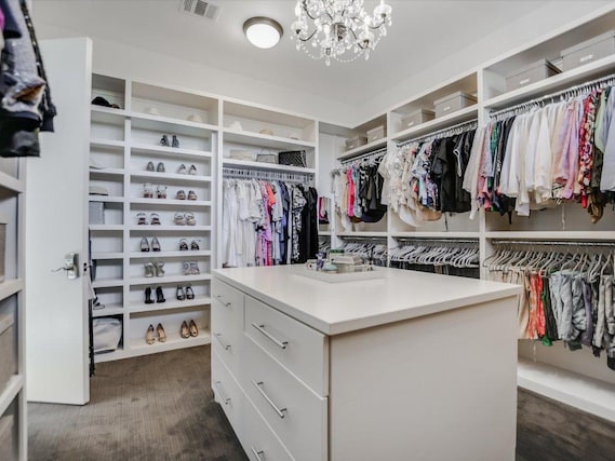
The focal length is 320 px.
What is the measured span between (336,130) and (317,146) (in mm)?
511

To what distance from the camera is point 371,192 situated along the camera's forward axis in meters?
3.33

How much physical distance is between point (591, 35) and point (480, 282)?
6.38ft

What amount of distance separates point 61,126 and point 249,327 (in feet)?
5.51

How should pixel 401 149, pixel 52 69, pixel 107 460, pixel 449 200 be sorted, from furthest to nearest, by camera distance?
pixel 401 149 → pixel 449 200 → pixel 52 69 → pixel 107 460

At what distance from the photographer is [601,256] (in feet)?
6.46

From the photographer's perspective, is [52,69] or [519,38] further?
[519,38]

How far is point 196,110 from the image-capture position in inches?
138

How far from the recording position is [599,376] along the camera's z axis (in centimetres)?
208

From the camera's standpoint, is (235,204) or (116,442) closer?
(116,442)

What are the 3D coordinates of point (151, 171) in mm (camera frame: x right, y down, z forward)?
(-1446, -554, 3062)

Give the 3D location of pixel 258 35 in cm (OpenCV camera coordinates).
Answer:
(-40, -164, 272)

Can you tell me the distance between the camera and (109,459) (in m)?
1.51

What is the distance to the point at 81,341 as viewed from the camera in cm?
198

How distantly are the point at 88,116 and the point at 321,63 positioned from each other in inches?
91.6

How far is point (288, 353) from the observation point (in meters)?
1.02

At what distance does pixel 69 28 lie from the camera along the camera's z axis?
9.61ft

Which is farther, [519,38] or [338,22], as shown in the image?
[519,38]

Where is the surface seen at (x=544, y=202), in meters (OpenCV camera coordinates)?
(1.52, -0.18, 2.00)

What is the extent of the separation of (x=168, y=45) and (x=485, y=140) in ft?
9.82

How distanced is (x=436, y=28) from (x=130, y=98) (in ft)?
9.05

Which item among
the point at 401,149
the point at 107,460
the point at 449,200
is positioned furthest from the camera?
the point at 401,149

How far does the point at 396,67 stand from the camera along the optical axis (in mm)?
3492
